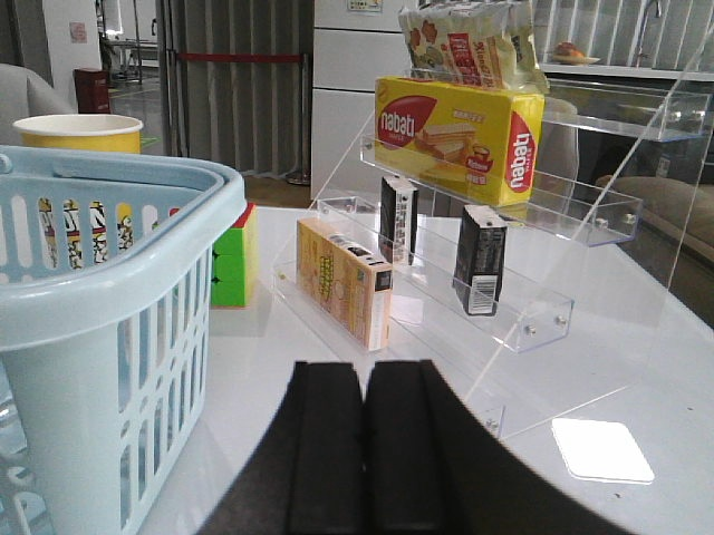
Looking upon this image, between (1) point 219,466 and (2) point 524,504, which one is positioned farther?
(1) point 219,466

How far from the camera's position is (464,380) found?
1.566 ft

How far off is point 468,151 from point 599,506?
0.29 metres

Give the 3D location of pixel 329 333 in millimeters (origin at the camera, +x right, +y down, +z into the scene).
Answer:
(-23, 78, 537)

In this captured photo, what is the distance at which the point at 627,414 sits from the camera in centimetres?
44.7

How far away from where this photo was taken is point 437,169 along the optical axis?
1.693 feet

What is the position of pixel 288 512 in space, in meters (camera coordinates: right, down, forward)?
(-0.009, 0.034, 0.073)

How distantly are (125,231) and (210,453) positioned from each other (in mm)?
167

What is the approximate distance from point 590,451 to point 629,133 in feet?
0.78

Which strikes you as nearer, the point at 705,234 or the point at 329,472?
the point at 329,472

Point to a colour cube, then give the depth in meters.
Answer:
(232,262), 0.558 meters

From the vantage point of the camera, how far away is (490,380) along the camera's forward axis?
481 mm

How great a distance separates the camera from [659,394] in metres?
0.48

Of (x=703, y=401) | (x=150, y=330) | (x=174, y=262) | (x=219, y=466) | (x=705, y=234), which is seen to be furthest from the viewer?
(x=705, y=234)

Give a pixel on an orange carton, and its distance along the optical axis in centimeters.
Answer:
[343, 279], 52.1 centimeters

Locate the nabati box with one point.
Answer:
(457, 117)

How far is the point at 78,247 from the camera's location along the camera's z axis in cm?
40.2

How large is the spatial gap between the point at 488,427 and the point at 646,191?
0.21m

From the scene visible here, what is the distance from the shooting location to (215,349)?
50.3 cm

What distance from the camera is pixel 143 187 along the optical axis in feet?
1.26
